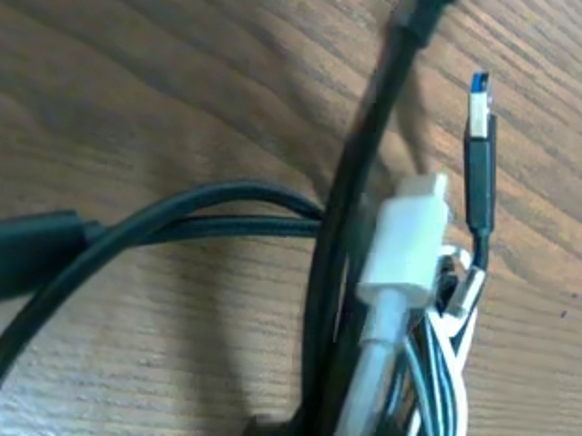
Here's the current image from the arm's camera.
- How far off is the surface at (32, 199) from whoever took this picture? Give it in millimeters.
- 146 millimeters.
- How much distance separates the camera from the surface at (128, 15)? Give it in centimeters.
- 15.6 centimeters.
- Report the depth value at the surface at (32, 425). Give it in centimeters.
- 14.7 centimeters.
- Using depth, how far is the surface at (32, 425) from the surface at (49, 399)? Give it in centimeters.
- 0.7 centimeters.
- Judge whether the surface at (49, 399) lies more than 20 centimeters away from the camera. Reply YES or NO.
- NO.
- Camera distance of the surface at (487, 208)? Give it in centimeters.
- 21.6 centimeters.
